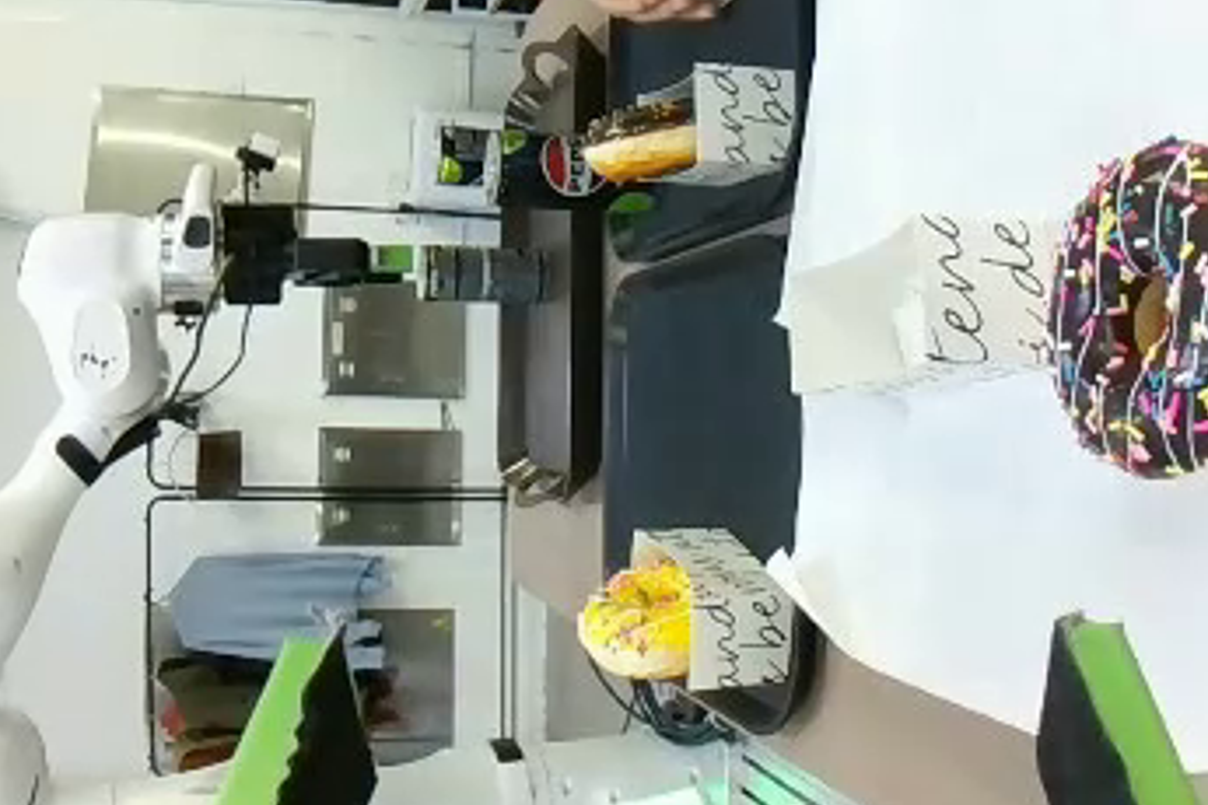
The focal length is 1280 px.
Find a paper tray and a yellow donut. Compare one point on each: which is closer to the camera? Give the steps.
Paper tray: at (705, 414), depth ≈ 70.2 cm
Yellow donut: at (635, 624), depth ≈ 62.9 cm
Comparison: 62.9 < 70.2
Closer to the camera: yellow donut
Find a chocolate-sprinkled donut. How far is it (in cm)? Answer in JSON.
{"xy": [1171, 285], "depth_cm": 30.4}
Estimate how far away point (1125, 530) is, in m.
0.354
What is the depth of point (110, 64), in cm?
384.1
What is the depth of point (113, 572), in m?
3.797
